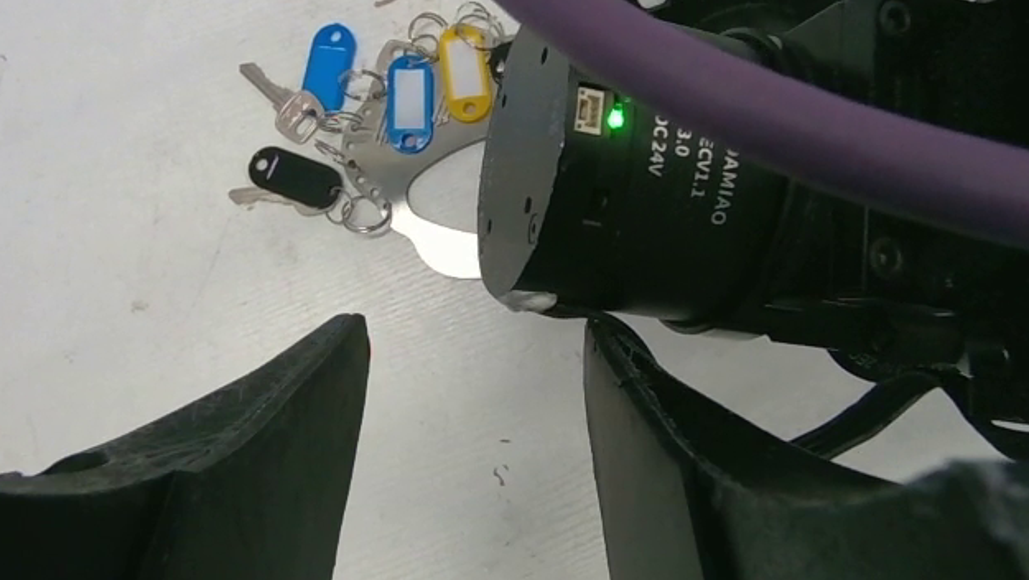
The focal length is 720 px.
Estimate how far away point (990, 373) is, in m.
0.112
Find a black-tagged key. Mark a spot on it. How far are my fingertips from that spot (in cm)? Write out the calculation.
Where the fingertips would meet: at (473, 330), depth ≈ 14.9 cm
Black-tagged key: at (290, 175), depth ≈ 34.8 cm
Ahead = object depth - fingertip depth = 34.8 - 14.9 = 19.9 cm
Right of the fingertips ≈ -9.6 cm
Down from the fingertips ≈ -5.3 cm
Total distance = √(ahead² + right² + down²) = √(19.9² + (-9.6)² + (-5.3)²) = 22.7 cm
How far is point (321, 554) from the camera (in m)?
0.115
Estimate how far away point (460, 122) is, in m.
0.348
